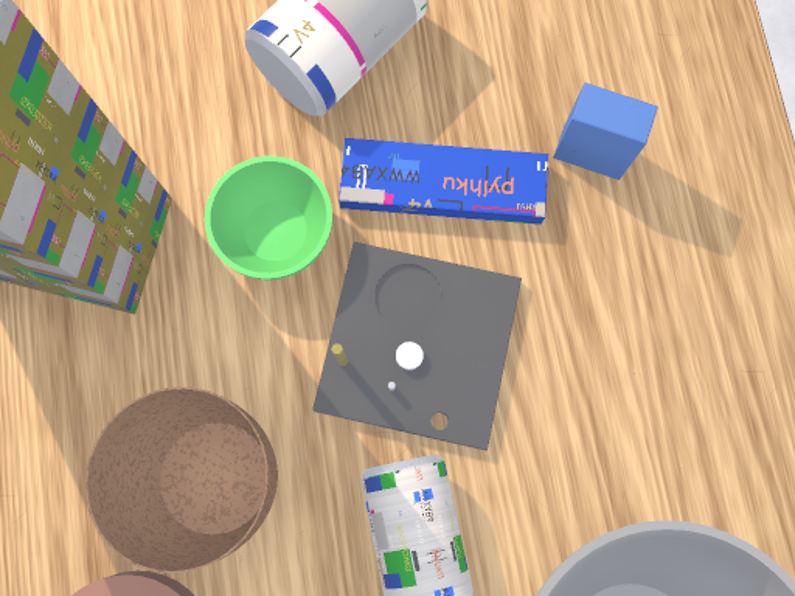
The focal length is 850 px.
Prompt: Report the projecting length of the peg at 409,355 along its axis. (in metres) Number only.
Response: 0.006

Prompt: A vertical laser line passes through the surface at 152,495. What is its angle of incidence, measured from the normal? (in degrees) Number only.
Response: 73

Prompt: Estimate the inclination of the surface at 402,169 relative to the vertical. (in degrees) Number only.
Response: 90

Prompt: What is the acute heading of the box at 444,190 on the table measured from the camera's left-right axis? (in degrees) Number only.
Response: 5

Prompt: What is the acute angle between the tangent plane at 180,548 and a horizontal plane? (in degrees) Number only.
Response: 80

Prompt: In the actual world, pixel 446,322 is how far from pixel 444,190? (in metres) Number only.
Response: 0.089

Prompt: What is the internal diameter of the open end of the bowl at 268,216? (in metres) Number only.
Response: 0.075

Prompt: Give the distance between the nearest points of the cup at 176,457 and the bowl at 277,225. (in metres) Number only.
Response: 0.082

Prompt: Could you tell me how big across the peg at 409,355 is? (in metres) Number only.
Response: 0.018

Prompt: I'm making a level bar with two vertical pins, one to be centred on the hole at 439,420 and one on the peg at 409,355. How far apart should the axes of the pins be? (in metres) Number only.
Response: 0.046

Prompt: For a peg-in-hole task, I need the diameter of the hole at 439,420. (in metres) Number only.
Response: 0.012

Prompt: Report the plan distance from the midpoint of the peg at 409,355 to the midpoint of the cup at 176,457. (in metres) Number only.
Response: 0.148

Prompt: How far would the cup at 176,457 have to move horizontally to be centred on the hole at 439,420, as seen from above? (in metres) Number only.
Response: 0.149

